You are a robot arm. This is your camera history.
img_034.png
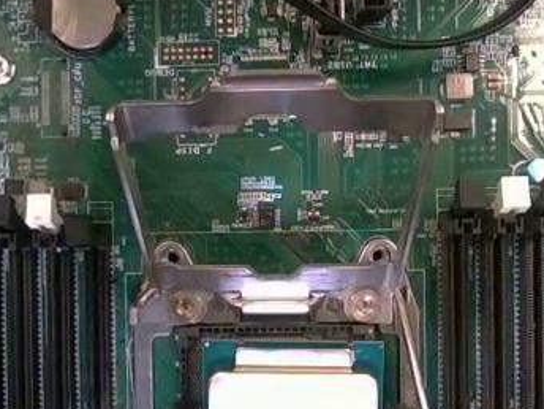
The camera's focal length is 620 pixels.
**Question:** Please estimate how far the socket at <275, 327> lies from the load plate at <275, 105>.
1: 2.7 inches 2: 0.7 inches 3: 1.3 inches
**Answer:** 1

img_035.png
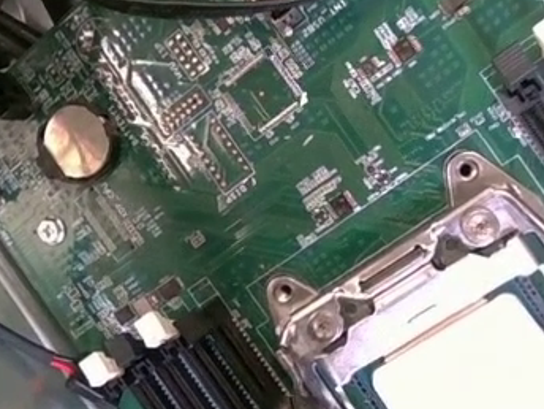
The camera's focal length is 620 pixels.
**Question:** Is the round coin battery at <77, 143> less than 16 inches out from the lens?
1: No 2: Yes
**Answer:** 2

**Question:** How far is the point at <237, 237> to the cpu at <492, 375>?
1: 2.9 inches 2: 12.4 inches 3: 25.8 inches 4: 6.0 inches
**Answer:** 1

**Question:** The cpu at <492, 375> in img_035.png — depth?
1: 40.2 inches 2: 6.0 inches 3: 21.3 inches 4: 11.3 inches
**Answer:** 2

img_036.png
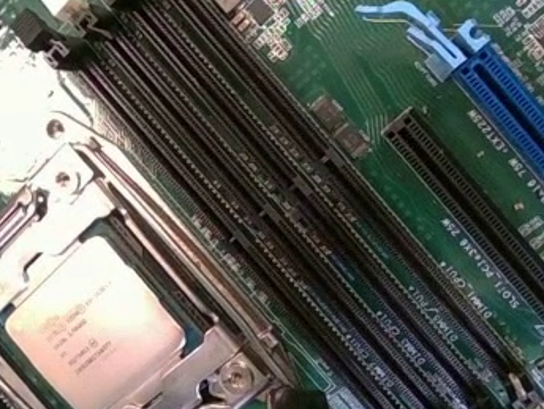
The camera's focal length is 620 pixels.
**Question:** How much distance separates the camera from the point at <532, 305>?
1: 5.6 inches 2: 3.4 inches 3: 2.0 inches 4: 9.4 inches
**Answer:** 1

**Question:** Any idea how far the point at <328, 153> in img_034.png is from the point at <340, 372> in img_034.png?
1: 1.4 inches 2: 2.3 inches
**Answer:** 2

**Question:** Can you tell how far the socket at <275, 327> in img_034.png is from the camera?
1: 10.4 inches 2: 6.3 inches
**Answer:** 2

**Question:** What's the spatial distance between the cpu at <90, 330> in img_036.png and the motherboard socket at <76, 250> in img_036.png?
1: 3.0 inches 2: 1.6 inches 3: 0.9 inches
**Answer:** 3

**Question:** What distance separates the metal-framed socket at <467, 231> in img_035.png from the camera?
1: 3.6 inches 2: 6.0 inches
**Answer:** 2

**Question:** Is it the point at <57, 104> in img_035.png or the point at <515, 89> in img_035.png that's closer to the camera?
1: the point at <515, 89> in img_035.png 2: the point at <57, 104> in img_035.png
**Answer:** 1

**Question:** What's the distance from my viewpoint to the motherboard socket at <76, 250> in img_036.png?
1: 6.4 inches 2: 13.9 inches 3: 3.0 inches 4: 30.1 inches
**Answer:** 1

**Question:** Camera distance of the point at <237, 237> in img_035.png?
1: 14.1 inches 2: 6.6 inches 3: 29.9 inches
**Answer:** 2

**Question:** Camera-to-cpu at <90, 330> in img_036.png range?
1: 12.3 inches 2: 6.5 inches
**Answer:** 2

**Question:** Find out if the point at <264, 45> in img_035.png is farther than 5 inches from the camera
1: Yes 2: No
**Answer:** 1

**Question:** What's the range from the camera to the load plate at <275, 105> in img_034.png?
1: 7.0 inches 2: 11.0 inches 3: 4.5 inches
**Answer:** 3

